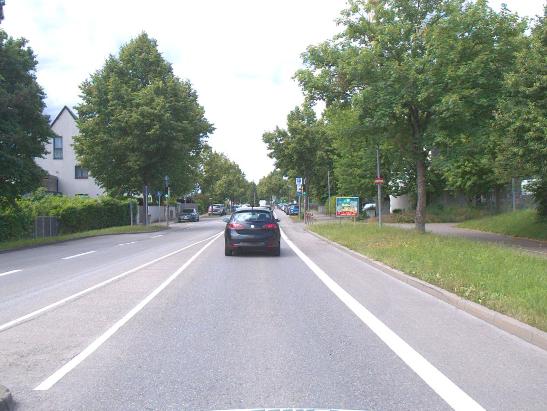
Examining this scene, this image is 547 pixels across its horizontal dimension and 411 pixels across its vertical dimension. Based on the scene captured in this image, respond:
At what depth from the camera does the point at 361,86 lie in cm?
2302

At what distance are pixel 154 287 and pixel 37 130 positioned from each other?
72.7 feet

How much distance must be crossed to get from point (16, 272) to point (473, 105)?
15.5 meters

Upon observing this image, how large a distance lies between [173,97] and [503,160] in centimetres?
2154

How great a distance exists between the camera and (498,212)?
36.0 m

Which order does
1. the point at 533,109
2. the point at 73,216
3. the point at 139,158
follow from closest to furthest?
1. the point at 533,109
2. the point at 139,158
3. the point at 73,216

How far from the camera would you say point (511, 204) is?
113ft

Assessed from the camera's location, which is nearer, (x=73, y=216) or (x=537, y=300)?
(x=537, y=300)

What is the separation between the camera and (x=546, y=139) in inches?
729

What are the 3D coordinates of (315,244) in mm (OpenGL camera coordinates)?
(1659, -1458, -21909)

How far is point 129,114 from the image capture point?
35795mm

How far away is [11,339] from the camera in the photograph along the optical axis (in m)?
6.19

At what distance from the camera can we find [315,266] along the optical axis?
13926 millimetres

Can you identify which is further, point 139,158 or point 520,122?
point 139,158

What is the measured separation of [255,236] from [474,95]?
11.1m

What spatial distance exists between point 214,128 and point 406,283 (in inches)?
1221

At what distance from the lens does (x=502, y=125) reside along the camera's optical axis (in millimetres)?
21206

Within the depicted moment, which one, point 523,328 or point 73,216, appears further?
point 73,216

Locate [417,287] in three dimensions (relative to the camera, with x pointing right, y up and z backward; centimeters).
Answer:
(272, -148, -1063)

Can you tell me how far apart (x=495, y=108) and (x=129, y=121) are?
880 inches

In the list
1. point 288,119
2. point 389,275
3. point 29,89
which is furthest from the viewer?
point 288,119

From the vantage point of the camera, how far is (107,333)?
6561mm

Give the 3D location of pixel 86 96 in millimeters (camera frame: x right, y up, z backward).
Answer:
(-12611, 6957, -37360)
